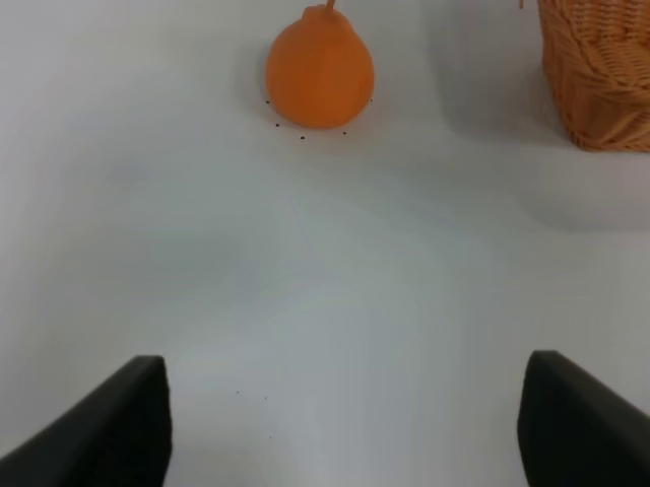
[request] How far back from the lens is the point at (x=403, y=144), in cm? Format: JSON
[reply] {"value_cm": 48.2}
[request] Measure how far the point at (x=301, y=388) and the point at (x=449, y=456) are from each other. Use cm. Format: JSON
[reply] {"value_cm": 9.4}
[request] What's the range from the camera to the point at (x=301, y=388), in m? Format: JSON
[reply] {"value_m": 0.376}
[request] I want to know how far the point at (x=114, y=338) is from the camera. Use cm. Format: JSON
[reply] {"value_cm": 39.7}
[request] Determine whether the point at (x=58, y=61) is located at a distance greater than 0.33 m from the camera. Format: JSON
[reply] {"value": true}
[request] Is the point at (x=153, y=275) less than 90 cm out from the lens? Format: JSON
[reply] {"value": true}
